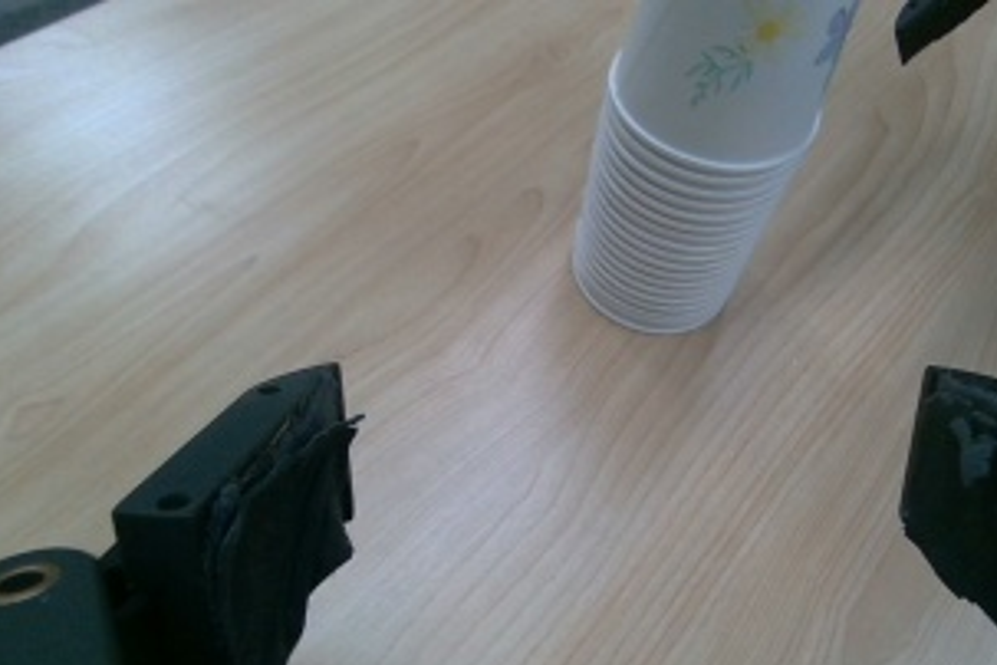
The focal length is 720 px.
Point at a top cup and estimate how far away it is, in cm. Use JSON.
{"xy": [728, 60], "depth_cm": 19.8}
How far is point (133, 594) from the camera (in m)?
0.067
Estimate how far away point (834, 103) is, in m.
0.394
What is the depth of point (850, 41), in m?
0.424
